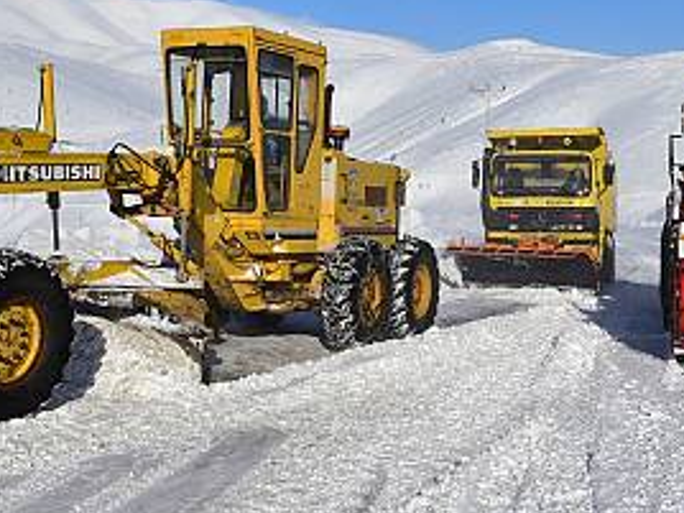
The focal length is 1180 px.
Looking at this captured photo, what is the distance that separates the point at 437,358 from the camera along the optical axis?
9.15 meters

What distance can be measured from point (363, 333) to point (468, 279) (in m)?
7.53

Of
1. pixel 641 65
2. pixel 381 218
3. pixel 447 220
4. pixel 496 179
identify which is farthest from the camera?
pixel 641 65

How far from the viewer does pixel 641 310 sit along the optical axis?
557 inches

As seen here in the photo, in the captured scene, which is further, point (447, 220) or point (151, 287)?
point (447, 220)

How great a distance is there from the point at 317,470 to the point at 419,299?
5.61 m

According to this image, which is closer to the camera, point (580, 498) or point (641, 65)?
point (580, 498)

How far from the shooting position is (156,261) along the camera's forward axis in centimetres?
927

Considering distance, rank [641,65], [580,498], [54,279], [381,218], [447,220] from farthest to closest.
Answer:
[641,65] > [447,220] > [381,218] > [54,279] > [580,498]

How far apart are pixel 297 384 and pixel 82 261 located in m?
1.85

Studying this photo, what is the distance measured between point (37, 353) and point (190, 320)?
1.76 metres

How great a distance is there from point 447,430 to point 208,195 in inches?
132

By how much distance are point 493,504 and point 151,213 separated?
4439mm

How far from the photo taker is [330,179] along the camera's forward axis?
35.5 ft

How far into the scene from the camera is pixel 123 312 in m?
8.66

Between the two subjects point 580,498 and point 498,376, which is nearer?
point 580,498

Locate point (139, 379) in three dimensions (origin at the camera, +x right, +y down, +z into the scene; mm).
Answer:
(-1334, 802, 7947)

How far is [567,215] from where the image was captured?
17.4m

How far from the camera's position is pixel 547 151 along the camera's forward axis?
17909 millimetres

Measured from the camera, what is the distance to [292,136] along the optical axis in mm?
10306

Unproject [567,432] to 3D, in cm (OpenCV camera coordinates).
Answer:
(129, 100, 673)

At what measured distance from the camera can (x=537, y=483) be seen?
564 centimetres

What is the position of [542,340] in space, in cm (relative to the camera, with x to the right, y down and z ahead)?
(175, 73, 1027)
